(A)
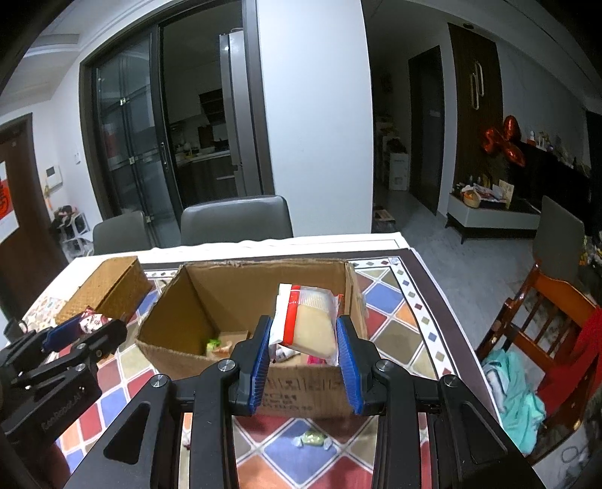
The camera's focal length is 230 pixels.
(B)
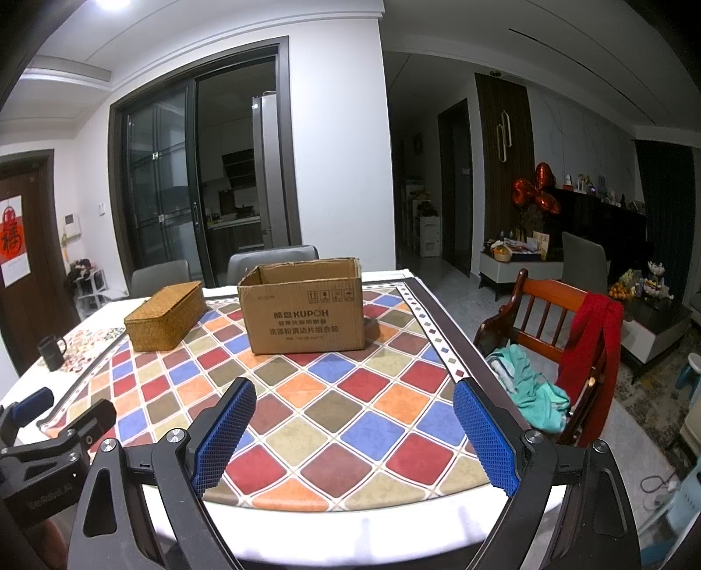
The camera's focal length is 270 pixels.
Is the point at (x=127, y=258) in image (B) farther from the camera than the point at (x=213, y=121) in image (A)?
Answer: No.
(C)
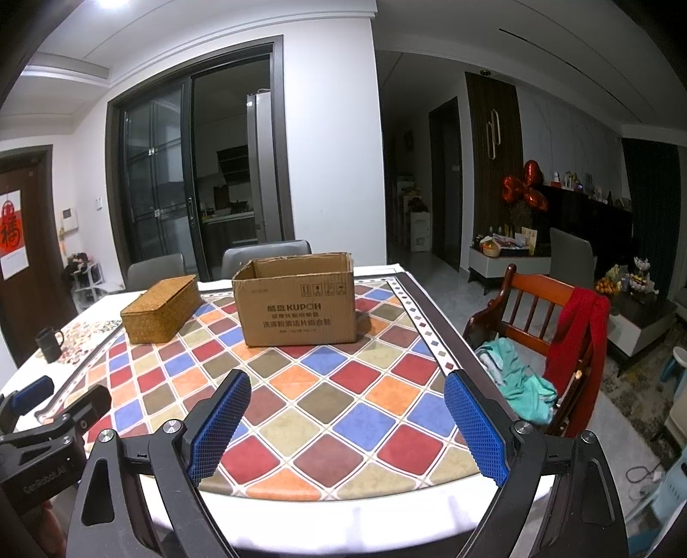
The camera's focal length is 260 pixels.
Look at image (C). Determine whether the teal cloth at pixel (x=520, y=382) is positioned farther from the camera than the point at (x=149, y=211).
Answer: No.
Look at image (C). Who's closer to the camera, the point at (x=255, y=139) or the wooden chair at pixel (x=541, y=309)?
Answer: The point at (x=255, y=139).
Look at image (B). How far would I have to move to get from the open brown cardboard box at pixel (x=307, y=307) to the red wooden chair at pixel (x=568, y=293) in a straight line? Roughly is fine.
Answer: 0.7 m.
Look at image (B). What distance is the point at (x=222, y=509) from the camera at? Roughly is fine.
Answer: 0.2 m.
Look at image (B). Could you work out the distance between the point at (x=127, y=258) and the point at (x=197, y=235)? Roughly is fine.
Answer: 0.7 m.
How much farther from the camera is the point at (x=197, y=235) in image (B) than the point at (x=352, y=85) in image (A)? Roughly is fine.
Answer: 0.7 m.
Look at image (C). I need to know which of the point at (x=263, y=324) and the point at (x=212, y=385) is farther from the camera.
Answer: The point at (x=263, y=324).
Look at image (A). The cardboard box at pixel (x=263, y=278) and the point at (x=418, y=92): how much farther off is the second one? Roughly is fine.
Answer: 1.9 m.
